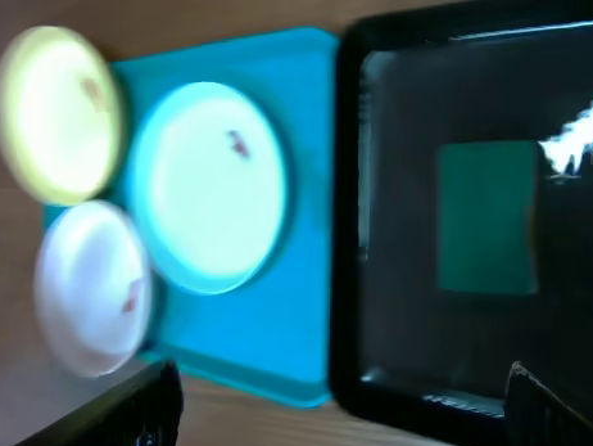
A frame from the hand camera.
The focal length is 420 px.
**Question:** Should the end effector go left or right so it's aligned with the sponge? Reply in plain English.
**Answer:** Right, no doubt.

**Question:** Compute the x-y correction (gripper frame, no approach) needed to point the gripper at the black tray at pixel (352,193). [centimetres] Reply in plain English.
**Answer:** Move 0.6 centimeters right and 3.3 centimeters down.

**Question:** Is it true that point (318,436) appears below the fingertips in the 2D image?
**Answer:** Yes.

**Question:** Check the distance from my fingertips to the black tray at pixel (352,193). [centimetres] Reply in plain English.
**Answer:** Approximately 22.4 centimeters.

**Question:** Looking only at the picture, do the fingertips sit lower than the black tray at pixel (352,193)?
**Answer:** Yes.

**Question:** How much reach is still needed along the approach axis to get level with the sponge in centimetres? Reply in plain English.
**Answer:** 16.3 centimeters more.

